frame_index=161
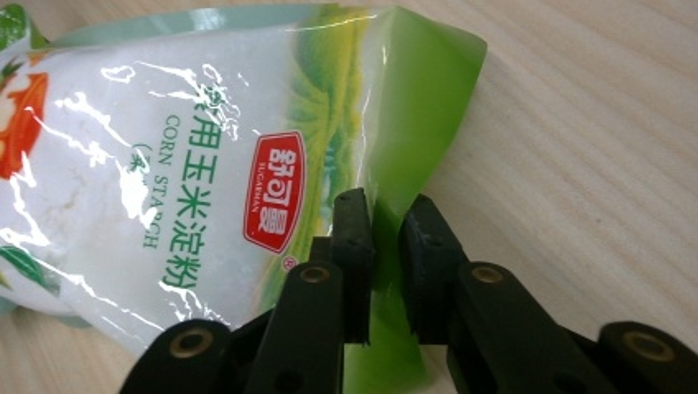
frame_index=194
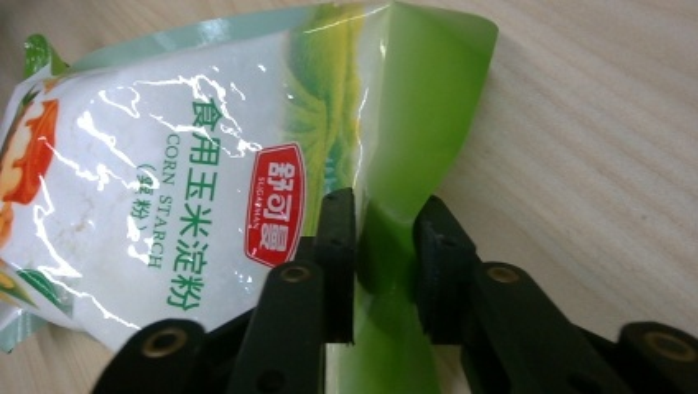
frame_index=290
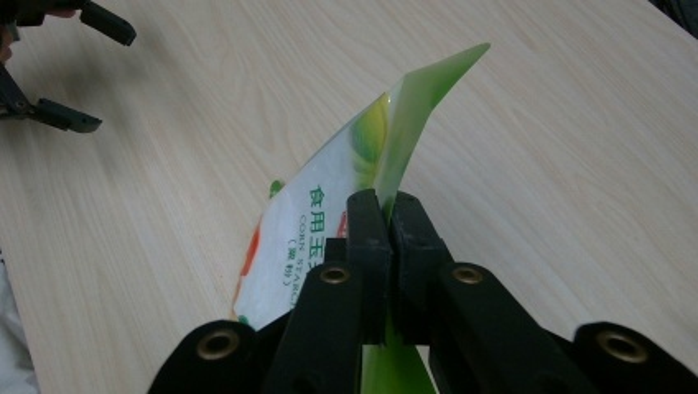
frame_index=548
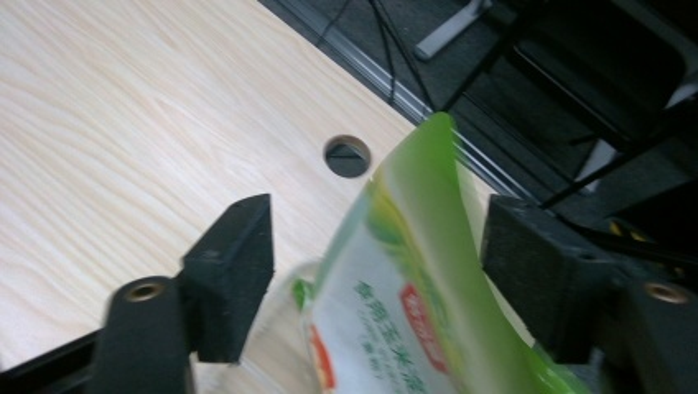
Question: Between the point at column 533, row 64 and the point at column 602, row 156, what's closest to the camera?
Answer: point at column 533, row 64

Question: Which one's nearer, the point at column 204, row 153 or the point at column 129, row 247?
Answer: point at column 129, row 247

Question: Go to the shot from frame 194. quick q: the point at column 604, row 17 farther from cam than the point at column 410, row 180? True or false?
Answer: true

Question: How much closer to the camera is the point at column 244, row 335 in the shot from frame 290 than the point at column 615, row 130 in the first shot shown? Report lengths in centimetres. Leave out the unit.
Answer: 6.2

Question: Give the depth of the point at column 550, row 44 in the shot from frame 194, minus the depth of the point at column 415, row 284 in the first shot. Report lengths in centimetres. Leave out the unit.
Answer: 4.5

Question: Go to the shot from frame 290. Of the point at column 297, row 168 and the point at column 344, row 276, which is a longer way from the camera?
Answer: point at column 297, row 168

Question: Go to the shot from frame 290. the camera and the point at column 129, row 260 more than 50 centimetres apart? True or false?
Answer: false

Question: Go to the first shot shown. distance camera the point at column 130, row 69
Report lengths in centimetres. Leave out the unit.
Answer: 11.9

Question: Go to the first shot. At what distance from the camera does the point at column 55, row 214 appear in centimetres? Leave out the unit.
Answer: 11.7

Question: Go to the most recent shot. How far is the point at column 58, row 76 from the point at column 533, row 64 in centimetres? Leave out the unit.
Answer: 91.0

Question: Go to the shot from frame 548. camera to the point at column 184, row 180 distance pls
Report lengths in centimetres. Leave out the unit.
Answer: 31.5

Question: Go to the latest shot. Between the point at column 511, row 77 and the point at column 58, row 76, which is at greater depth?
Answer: point at column 511, row 77

